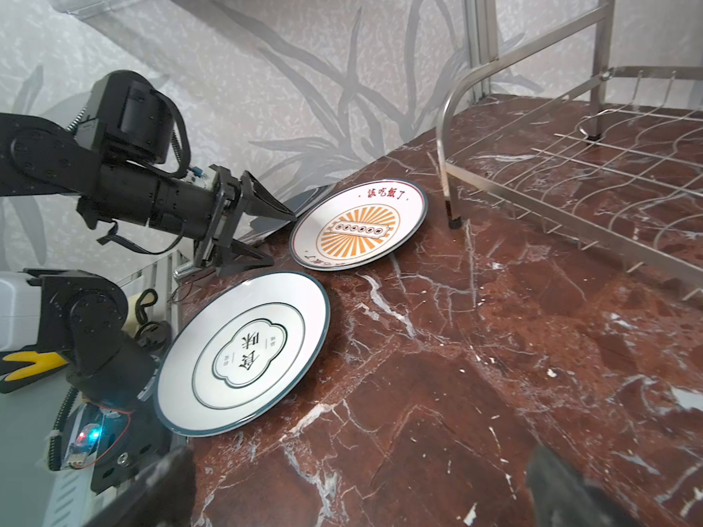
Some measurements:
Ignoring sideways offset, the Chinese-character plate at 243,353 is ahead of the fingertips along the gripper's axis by 232 mm.
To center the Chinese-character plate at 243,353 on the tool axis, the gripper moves 123 mm to the left and 156 mm down.
